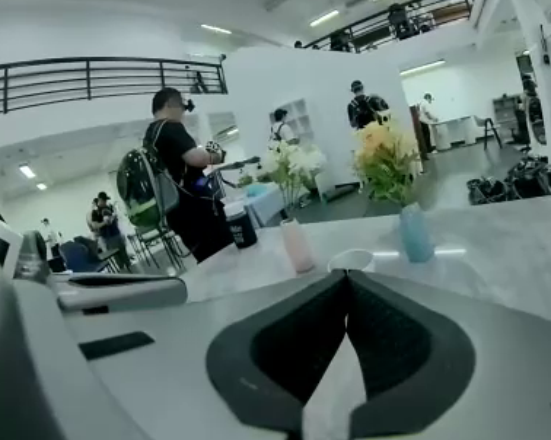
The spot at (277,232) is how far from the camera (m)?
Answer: 0.868 metres.
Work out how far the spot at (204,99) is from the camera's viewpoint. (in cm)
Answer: 443.4 centimetres.
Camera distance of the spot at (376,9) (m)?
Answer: 3.323 metres.
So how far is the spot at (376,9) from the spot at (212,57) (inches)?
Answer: 167.0 inches.
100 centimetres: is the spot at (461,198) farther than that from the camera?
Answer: Yes.
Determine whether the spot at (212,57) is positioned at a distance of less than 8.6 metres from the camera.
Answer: Yes.
